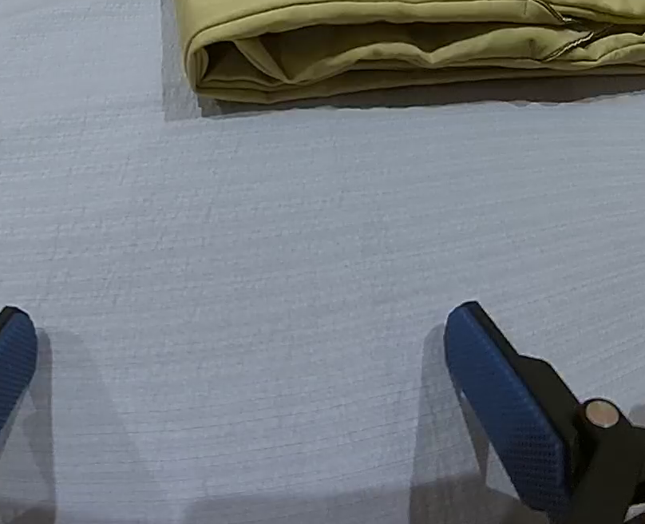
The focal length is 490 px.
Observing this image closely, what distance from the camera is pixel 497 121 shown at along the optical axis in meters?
0.174

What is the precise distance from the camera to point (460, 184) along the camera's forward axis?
0.157 m

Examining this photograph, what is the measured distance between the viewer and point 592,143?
0.177 m

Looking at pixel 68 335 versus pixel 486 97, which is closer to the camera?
pixel 68 335

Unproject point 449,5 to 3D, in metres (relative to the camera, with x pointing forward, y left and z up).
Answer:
(0.161, -0.050, 0.092)

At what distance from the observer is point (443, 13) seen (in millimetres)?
161

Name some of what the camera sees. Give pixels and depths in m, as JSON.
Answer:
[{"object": "light blue sheet", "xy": [6, 136], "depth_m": 0.142}]

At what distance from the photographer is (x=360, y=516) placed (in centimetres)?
10.8

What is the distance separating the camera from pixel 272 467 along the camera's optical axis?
11.0 centimetres

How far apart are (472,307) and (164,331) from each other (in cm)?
7.7

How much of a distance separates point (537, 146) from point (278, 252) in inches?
4.24

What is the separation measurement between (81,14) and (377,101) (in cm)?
13.5

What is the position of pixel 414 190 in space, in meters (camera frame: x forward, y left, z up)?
(0.153, -0.029, 0.022)

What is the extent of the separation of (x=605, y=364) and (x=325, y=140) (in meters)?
0.117

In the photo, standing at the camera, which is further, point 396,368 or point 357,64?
point 357,64

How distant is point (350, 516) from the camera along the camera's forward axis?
10.7cm

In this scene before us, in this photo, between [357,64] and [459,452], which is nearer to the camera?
[459,452]

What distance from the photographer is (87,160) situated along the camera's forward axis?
0.143m
